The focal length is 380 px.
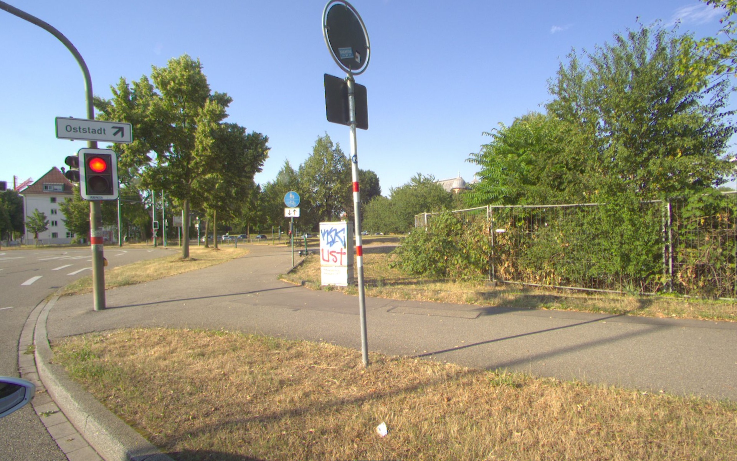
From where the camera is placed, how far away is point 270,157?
58.9 ft

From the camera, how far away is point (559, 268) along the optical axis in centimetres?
857

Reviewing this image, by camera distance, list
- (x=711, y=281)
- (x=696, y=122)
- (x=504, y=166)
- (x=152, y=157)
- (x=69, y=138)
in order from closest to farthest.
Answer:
(x=696, y=122) → (x=711, y=281) → (x=69, y=138) → (x=504, y=166) → (x=152, y=157)

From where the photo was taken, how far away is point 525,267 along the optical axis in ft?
29.8

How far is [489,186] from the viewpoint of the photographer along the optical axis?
10.3 meters

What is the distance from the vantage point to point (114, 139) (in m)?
7.73

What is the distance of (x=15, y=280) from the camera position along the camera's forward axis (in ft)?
42.8

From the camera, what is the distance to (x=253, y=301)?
7.88 m

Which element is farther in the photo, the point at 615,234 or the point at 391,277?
the point at 391,277

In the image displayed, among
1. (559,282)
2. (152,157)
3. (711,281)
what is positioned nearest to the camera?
(711,281)

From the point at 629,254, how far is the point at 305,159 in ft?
88.0

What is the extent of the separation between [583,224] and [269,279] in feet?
27.7

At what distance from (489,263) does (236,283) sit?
6.92 metres

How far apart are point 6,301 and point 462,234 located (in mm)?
11571

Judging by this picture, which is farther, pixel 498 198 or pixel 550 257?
pixel 498 198

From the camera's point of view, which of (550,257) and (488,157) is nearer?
(550,257)

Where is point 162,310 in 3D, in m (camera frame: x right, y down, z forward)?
(-3.98, 1.36, 7.29)

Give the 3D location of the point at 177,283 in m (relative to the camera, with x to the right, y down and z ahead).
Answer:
(-5.67, 1.30, 11.18)

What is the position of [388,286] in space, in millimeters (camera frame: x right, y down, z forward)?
(485, 1154, 9324)

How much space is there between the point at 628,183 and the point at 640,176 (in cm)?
45

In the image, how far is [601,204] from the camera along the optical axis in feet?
25.1

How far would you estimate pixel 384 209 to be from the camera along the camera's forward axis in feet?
241

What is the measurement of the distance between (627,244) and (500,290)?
2758mm
